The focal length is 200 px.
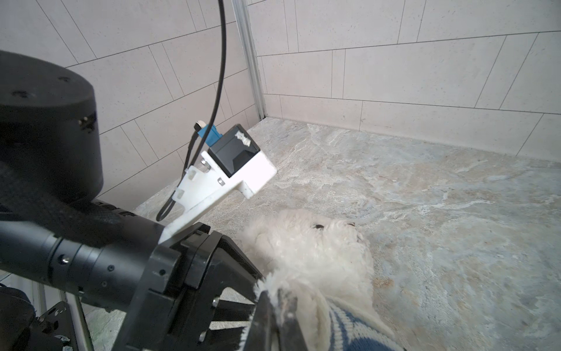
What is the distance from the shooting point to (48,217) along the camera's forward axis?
0.10 metres

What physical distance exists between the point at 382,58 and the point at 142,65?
606 millimetres

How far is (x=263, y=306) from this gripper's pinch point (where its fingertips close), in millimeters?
15

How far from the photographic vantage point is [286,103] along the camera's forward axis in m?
0.74

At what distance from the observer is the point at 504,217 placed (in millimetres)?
317

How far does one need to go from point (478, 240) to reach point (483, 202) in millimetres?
87

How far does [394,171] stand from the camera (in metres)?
0.44

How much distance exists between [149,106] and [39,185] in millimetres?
548

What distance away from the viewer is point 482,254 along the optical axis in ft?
0.93

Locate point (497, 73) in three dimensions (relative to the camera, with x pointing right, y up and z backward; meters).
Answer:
(0.439, 0.209, -0.384)

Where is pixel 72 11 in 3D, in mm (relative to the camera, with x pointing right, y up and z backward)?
(-402, 341, -406)

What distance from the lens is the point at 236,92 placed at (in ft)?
2.41

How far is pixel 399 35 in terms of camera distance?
1.453ft

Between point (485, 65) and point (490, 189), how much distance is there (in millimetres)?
228

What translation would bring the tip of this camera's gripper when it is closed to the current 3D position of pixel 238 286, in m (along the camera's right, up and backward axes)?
(-0.019, -0.009, -0.035)

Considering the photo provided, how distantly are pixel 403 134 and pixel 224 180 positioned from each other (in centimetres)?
58.5

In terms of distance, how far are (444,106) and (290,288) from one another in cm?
58.3

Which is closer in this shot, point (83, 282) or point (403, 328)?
point (83, 282)

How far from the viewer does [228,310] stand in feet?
0.54

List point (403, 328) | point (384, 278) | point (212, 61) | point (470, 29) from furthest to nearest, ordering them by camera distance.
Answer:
point (212, 61) → point (470, 29) → point (384, 278) → point (403, 328)

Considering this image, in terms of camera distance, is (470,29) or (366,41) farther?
(366,41)

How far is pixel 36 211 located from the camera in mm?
99

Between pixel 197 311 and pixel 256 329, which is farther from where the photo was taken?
pixel 197 311

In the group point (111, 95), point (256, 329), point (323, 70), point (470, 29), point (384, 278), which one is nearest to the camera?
point (256, 329)

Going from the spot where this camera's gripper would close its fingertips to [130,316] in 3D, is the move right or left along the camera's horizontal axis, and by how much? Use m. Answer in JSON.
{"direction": "left", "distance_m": 0.069}

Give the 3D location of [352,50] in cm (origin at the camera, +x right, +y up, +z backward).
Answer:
(21.6, 33.8, -51.6)

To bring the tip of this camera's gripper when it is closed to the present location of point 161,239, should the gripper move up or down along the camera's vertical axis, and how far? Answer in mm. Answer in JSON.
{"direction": "up", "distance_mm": 19}
